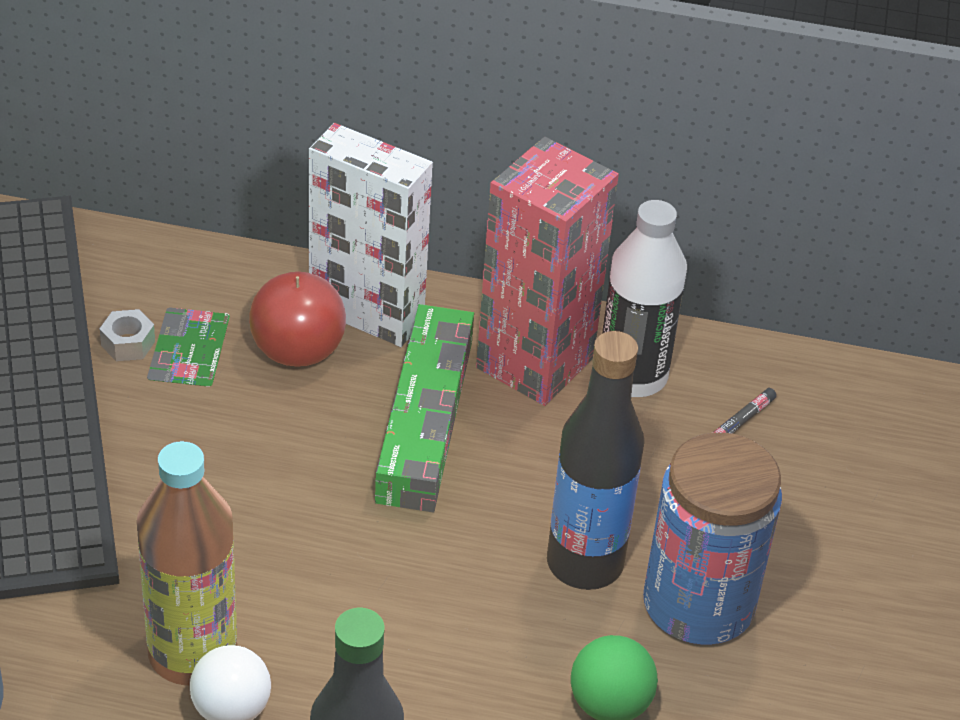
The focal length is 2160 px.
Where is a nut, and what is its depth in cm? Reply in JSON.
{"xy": [127, 326], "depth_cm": 179.3}
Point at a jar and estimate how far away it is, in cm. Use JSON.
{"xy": [712, 537], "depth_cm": 151.2}
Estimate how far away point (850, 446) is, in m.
1.76
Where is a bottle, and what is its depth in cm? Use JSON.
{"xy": [648, 294], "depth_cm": 169.8}
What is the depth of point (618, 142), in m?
2.10
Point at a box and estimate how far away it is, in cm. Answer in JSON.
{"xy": [424, 409], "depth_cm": 170.6}
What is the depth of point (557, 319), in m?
1.70
